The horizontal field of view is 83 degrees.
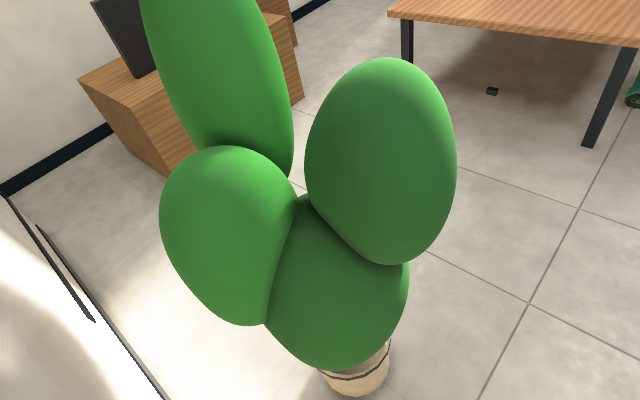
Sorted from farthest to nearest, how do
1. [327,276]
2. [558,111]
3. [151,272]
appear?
[558,111]
[151,272]
[327,276]

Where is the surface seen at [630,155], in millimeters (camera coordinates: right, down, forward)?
(1884, -270, 2203)

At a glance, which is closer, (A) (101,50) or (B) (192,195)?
(B) (192,195)

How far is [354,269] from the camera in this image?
0.89m

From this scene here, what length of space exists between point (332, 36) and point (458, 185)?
2698 millimetres

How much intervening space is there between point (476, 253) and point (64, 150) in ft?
11.52

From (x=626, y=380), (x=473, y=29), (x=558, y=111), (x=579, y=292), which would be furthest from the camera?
(x=473, y=29)

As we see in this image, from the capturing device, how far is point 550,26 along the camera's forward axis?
1.96 m

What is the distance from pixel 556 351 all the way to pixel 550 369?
0.09 meters

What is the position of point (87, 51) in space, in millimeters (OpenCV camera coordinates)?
(-2018, -1289, 3151)

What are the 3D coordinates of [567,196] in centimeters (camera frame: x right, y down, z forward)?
(141.9, -2.0, 208.2)

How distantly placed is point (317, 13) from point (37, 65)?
3.19 m

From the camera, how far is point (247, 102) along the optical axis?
0.80 metres

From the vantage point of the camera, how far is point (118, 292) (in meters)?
2.19

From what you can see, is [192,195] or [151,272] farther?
[151,272]

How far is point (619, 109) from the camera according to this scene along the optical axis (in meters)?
2.49

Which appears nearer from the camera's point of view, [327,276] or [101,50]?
[327,276]

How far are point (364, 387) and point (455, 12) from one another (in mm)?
2218

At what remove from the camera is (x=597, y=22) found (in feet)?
6.23

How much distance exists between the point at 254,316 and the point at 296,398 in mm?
896

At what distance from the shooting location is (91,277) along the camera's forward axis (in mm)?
2316

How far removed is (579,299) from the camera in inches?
66.13

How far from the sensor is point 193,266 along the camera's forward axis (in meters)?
0.79
